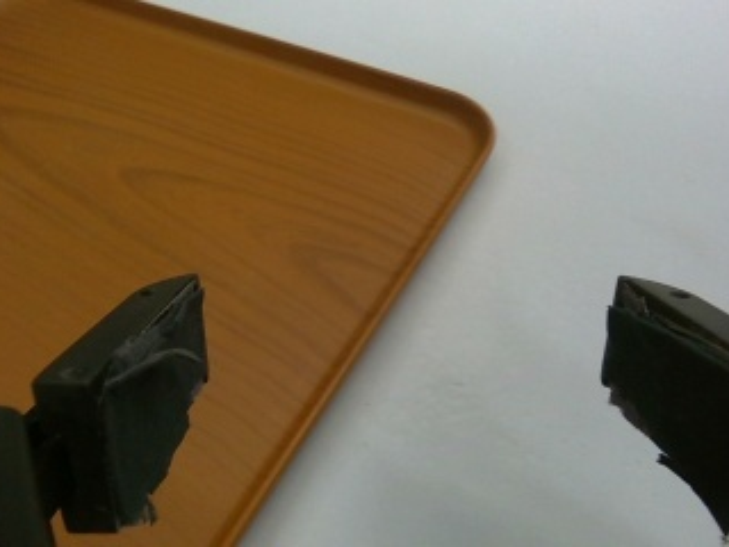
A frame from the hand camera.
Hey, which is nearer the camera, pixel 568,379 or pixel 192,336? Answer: That would be pixel 192,336.
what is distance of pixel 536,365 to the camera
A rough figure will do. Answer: It's about 175 millimetres away.
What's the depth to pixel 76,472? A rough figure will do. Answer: Its depth is about 66 millimetres.
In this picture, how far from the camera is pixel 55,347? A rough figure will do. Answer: 178 millimetres or so.
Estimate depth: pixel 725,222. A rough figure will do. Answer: About 217 millimetres.
